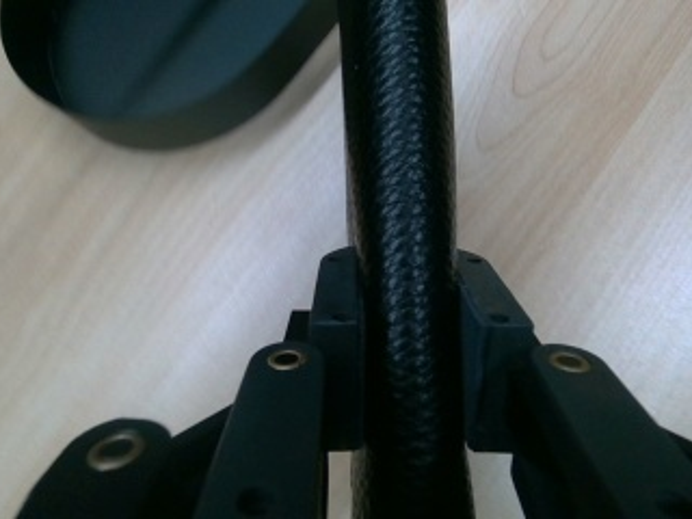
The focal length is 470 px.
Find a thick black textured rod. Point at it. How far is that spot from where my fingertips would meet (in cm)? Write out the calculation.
Where the fingertips would meet: pixel (395, 290), depth ≈ 11.4 cm
Thick black textured rod: pixel (409, 474), depth ≈ 8.2 cm
Ahead = object depth − fingertip depth = 8.2 − 11.4 = -3.2 cm
Right of the fingertips ≈ 0.0 cm
Down from the fingertips ≈ 3.0 cm
Straight-line distance = √(ahead² + right² + down²) = √((-3.2)² + 0.0² + 3.0²) = 4.4 cm
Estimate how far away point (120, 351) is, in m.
0.207
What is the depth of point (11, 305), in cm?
22.0
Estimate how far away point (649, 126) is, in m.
0.193
